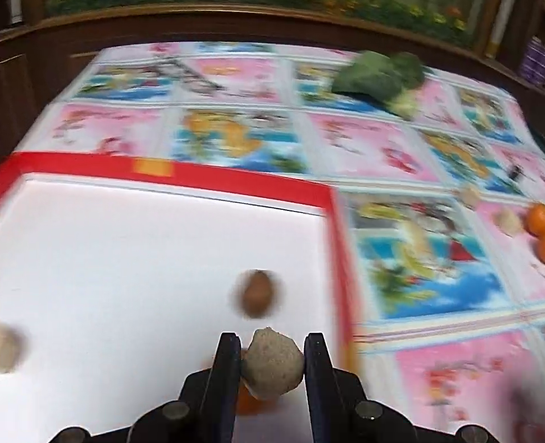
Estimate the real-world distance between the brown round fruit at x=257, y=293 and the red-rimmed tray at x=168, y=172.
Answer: 0.117 metres
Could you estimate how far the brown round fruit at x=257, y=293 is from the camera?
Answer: 0.175 metres
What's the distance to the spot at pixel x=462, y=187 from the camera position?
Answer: 0.299 metres
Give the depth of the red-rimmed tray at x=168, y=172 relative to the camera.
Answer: 0.240 metres
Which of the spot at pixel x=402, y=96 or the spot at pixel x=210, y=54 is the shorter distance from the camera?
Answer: the spot at pixel x=402, y=96
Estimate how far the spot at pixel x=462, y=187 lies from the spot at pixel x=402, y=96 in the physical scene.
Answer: 0.168 metres
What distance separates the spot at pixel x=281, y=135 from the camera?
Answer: 0.344 metres
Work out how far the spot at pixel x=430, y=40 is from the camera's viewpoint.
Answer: 1.125 metres
